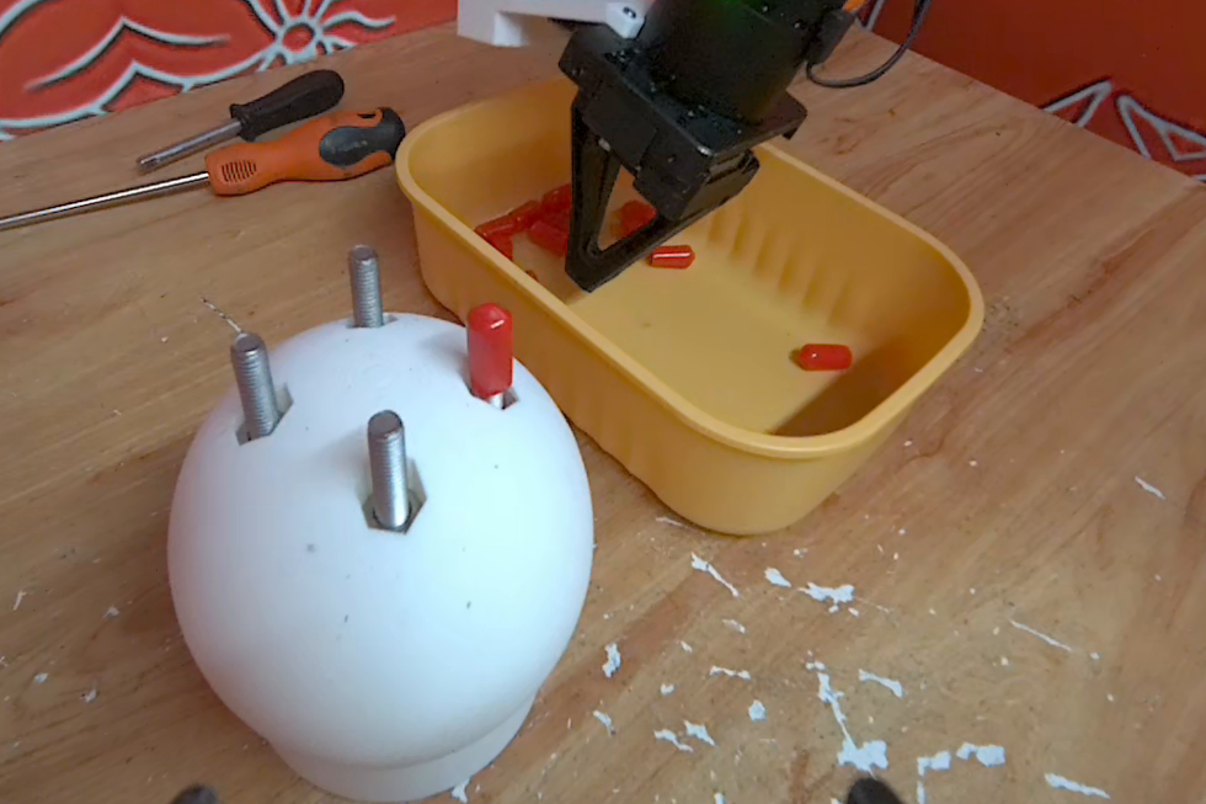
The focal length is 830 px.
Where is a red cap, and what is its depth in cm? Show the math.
Position in the image: (484, 329)
Endpoints: (489, 304), (491, 400)
Span in the image = √((491 − 489)² + (400 − 304)²) = 96 px
Actual span ≈ 2.4 cm
Depth = focal length × actual span ÷ span in the image = 830 × 2.4 ÷ 96 = 20.8 cm
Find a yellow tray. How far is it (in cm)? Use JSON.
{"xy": [665, 395], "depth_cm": 28.3}
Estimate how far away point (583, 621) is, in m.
0.29
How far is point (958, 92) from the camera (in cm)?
61.8
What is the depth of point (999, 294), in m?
0.44
